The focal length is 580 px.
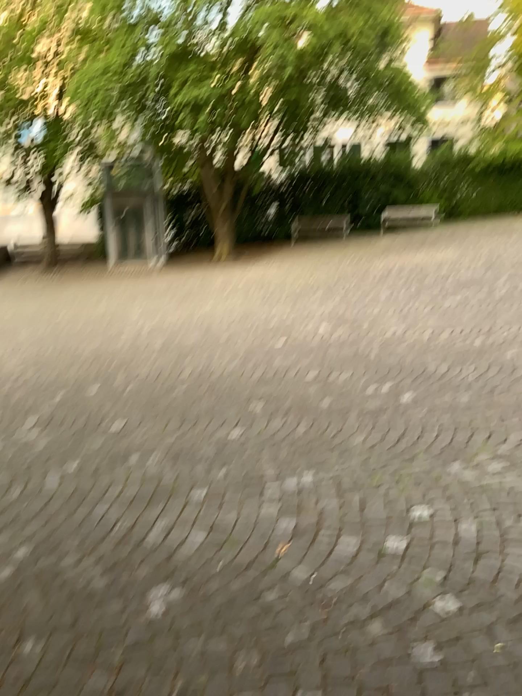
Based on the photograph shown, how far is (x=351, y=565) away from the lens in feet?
8.43

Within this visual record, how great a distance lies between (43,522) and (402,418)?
2.47 metres

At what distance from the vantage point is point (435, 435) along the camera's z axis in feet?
12.6

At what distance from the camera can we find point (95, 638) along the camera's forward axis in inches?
90.6

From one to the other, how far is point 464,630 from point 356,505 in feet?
3.12

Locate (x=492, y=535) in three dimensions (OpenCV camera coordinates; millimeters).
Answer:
(1063, 876, 2676)

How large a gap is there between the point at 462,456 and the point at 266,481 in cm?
119

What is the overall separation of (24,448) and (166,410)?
1.13m

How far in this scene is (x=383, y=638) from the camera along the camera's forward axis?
84.7 inches

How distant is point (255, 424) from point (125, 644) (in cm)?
222

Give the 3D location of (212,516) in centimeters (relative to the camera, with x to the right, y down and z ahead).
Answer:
(-27, 91, 308)

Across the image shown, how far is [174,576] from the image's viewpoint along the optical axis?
2.62m

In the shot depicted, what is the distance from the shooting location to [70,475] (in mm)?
3730

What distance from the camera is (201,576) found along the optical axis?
8.55ft

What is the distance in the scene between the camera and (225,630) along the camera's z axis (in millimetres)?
2281

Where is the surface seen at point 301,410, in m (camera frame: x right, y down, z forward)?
(0.31, 0.51, 4.54)

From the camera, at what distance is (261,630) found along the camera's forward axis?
226 centimetres

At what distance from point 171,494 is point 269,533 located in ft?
2.41
